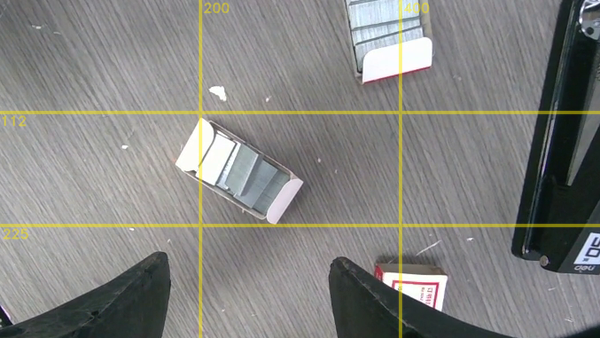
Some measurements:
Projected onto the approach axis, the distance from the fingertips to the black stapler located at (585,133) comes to 6.9 centimetres.
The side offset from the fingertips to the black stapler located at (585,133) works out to 16.6 centimetres to the right.
